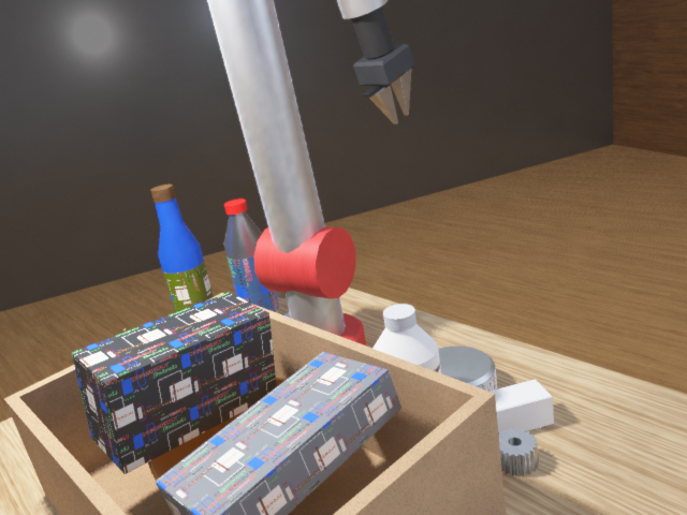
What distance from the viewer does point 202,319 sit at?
579mm

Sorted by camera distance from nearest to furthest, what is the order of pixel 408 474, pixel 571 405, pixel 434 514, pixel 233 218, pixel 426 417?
pixel 408 474 < pixel 434 514 < pixel 426 417 < pixel 571 405 < pixel 233 218

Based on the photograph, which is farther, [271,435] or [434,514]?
[271,435]

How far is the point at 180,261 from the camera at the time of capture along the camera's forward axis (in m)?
0.842

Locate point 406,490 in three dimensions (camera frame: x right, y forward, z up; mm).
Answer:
(42, 412, -156)

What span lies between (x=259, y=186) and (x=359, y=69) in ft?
0.933

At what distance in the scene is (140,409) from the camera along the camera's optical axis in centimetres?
51.1

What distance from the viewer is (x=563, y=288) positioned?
282.4cm

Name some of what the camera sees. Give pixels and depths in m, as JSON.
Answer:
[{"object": "box", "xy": [175, 378], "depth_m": 0.528}, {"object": "gear", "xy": [519, 452], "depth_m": 0.549}, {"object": "bottle", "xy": [243, 258], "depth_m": 0.864}]

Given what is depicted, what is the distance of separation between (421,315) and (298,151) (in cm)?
31.2

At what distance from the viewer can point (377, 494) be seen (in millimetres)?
393

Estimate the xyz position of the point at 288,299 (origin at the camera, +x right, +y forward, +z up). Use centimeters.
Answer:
(-6.9, 75.9, -5.3)

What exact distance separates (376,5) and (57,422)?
2.075ft

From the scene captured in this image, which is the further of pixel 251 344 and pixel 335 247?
pixel 335 247

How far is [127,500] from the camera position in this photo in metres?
0.595

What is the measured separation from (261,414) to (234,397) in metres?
0.087

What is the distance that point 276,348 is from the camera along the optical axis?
0.670 metres

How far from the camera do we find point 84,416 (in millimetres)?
631
